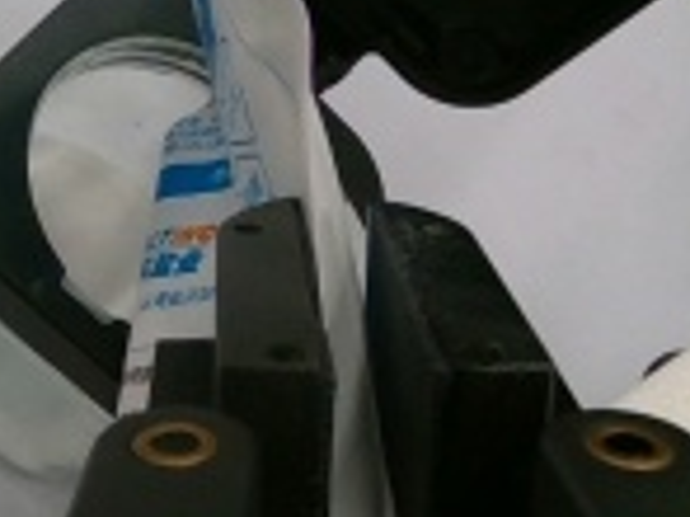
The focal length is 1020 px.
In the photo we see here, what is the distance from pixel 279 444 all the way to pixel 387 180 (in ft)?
0.781

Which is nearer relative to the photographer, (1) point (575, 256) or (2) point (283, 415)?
(2) point (283, 415)

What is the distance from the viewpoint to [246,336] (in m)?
0.084

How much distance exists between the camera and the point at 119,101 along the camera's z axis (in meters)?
0.181

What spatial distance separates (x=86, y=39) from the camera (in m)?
0.176

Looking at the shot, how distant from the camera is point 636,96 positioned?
1.314 ft

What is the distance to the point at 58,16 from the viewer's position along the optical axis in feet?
0.570

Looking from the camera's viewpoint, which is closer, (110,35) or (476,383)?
(476,383)

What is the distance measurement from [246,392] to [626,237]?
31.3cm

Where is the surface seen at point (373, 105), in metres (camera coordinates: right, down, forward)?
(0.008, -0.048, 0.322)

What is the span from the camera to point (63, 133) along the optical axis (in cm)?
17.0

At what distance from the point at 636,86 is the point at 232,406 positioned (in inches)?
13.84

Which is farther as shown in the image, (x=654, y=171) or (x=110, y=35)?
(x=654, y=171)

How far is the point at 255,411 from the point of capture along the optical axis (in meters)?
0.081

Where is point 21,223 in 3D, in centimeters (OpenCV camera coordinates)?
(-5.2, -0.6, 15.9)

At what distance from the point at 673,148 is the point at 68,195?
0.295 metres

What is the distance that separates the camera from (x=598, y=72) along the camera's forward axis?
39.2 cm
